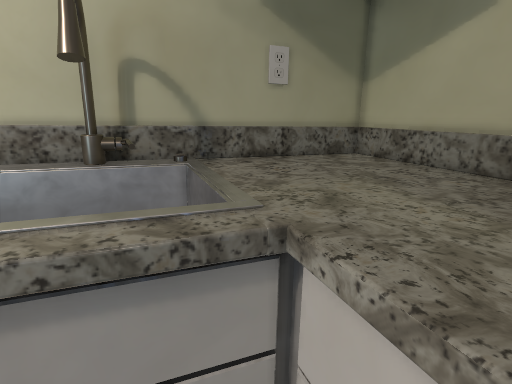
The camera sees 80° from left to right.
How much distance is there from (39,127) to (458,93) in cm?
108.8

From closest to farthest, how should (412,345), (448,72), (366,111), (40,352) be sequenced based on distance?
1. (412,345)
2. (40,352)
3. (448,72)
4. (366,111)

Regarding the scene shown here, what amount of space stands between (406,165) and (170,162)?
67.5 centimetres

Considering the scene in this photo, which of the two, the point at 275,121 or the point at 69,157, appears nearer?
the point at 69,157

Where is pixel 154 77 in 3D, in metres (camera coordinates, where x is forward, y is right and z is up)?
(0.862, -0.287, 0.324)

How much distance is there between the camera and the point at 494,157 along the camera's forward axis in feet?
2.352

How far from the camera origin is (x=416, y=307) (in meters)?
0.221

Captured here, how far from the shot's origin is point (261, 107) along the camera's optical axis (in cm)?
100.1

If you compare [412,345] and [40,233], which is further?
[40,233]

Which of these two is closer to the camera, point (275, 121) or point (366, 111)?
point (275, 121)

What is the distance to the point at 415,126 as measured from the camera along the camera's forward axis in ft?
3.061

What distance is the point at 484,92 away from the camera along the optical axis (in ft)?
2.446

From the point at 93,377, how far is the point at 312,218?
1.061 ft

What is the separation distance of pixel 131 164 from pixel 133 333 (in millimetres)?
521

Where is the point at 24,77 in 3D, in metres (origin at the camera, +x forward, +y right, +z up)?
(0.753, -0.572, 0.283)

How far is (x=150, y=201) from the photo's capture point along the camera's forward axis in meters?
0.801

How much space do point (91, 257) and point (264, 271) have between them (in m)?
0.207

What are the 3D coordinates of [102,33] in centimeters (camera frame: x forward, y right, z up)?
(79.2, -39.9, 41.2)

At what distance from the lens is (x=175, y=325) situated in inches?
14.79

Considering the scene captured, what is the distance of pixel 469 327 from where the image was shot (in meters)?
0.200

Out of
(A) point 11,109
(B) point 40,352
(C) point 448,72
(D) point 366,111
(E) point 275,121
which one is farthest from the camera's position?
(D) point 366,111

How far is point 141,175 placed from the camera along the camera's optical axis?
77.7 cm

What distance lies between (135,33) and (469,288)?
35.88 inches
